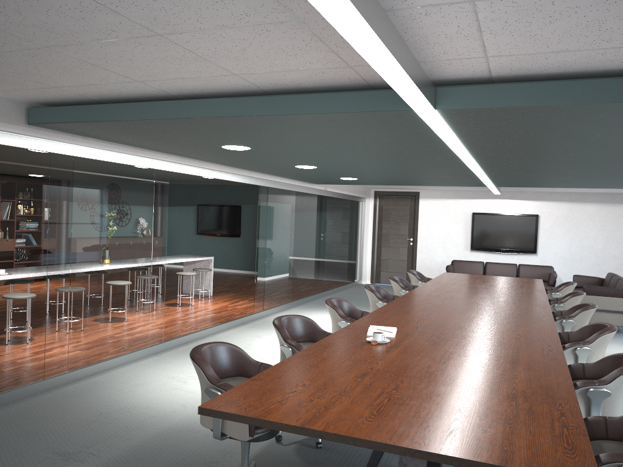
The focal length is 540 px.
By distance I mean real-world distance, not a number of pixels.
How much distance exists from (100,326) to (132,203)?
1168mm

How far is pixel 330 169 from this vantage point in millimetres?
6322

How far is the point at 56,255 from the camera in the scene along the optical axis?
4300 mm

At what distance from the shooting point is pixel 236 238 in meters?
13.7

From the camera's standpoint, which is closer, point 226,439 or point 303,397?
point 303,397

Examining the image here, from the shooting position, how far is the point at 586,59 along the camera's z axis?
7.79 ft

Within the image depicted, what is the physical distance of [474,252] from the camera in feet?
38.0

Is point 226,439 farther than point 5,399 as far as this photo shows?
No

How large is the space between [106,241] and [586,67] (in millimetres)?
3949

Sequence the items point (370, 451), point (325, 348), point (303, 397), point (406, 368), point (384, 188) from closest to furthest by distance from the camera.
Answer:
point (303, 397) → point (406, 368) → point (325, 348) → point (370, 451) → point (384, 188)

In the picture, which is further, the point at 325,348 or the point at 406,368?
the point at 325,348

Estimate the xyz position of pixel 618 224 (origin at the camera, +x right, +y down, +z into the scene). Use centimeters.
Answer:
(601, -17, 1056)

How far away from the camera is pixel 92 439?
340 cm

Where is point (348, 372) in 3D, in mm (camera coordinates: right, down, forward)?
(178, 673, 2612)

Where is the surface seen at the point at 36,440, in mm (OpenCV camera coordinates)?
(-1704, 1285, 3346)

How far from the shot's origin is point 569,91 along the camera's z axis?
8.39ft

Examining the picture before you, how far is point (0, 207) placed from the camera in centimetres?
383

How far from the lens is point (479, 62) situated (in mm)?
2479

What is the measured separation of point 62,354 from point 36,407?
568 millimetres

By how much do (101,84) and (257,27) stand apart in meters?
1.48

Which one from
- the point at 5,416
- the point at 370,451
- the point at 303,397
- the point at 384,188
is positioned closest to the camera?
the point at 303,397

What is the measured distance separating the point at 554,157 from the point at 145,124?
10.6ft

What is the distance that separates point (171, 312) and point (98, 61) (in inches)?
221
